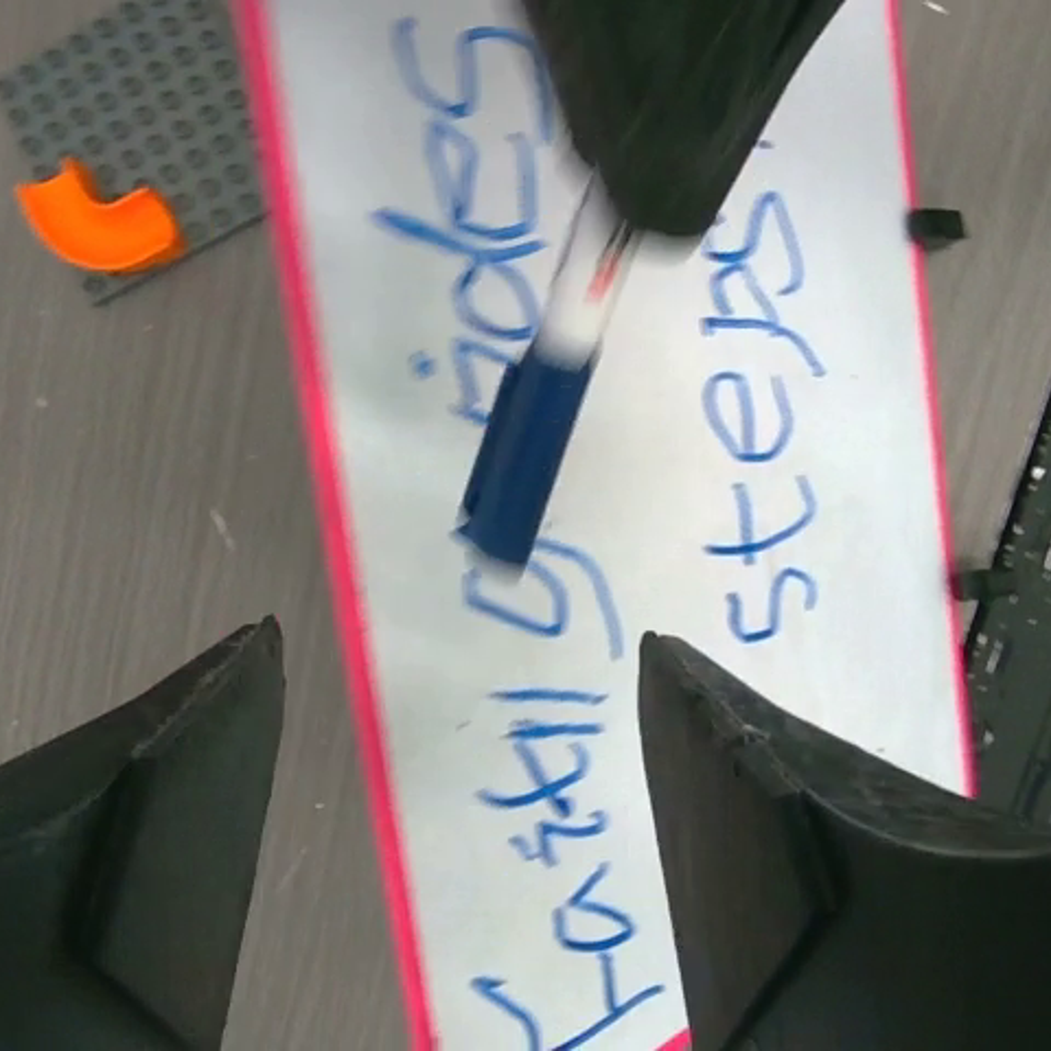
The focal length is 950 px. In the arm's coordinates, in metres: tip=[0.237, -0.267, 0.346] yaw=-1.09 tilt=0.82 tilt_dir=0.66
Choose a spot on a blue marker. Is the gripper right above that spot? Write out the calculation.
Blue marker: pixel (546, 382)
Going straight down, the gripper lands at: (551, 557)
Error right in the picture ≈ 0.015 m
Error up in the picture ≈ 0.041 m
Picture right, in the arm's axes = (cos(yaw), sin(yaw)) = (cos(-1.09), sin(-1.09)) = (0.462, -0.887)
Picture up, in the arm's axes = (-sin(yaw), cos(yaw)) = (0.887, 0.462)
Move = error right × picture right + error up × picture up = 0.015 × (0.462, -0.887) + 0.041 × (0.887, 0.462) = (0.043, 0.006) m
Target = tip + move = (0.237, -0.267) + (0.043, 0.006) = (0.280, -0.261) m
Length of the move = √(0.043² + 0.006²) = 0.043 m
Lined up (within 0.02 m)? 0.043 ≥ 0.02, so no
